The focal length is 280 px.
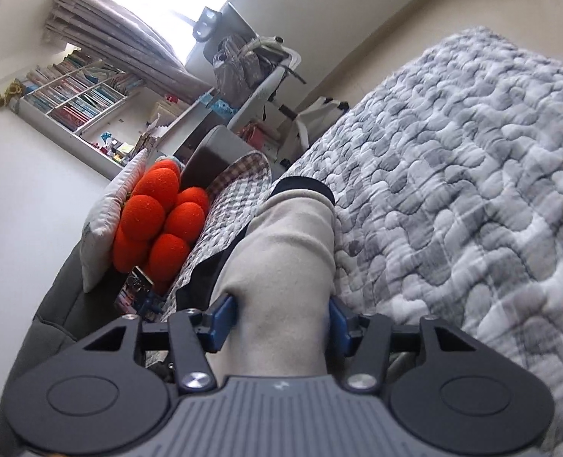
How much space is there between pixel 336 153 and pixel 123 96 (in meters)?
2.100

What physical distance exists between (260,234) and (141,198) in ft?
2.136

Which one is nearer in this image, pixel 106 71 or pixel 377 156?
pixel 377 156

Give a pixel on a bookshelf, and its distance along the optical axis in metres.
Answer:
(80, 101), 1.388 metres

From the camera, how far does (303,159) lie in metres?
0.347

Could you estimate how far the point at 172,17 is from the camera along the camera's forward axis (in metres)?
1.679

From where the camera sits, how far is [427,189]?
14.6 cm

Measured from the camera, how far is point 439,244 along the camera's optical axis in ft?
0.401

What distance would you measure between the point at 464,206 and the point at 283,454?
132mm

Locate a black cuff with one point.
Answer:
(303, 184)

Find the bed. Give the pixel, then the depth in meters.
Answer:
(467, 169), 0.127 meters

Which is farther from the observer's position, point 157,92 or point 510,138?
point 157,92

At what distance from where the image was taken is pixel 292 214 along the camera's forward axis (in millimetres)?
158

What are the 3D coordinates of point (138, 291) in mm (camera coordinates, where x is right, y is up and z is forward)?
(-365, -162, 646)

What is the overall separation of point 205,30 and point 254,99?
0.766 metres

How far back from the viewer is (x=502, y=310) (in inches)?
3.10

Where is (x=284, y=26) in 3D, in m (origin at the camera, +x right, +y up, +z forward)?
(0.029, 1.500, 1.704)

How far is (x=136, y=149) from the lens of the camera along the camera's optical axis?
1.337 meters

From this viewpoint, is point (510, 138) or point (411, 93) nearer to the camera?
point (510, 138)

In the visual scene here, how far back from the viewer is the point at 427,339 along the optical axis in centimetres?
6.8
